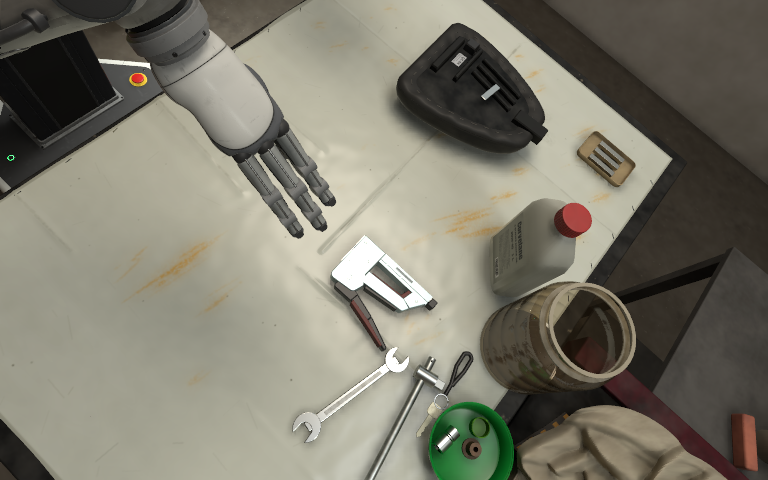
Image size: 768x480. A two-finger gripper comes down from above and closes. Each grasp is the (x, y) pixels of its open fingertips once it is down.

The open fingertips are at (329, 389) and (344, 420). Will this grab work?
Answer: Yes

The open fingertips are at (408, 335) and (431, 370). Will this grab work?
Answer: No

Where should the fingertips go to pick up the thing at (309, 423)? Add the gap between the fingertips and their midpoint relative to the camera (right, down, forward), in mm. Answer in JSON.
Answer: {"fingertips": [[345, 381], [360, 403]], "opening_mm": 38, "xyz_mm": [-47, 230, 706]}

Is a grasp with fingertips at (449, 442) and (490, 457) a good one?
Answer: Yes

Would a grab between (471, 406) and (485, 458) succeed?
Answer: No

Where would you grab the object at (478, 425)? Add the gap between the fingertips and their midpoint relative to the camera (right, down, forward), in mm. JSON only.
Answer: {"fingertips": [[459, 430], [488, 445]], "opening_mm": 50, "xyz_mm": [137, 302, 714]}

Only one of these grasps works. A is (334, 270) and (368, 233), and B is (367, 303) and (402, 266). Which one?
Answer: B

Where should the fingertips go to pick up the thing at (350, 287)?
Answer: [[367, 303], [403, 266]]

